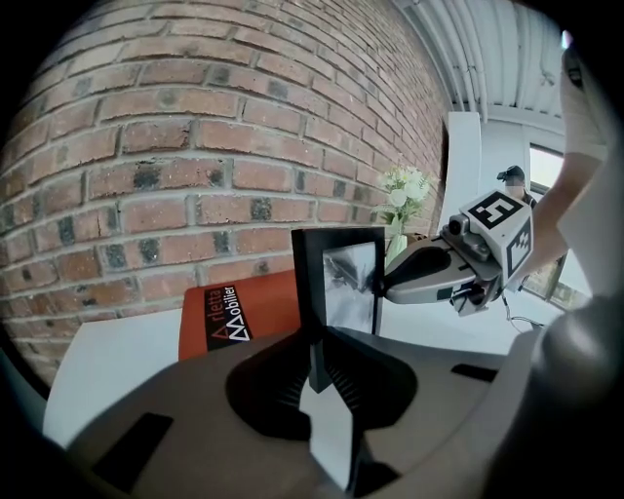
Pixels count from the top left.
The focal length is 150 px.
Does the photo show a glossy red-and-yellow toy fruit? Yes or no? No
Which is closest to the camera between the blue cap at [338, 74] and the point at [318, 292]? I don't see the blue cap anywhere in the frame.
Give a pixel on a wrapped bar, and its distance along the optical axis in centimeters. I don't see any wrapped bar in this image.
Does this frame include the brick wall? Yes or no? Yes
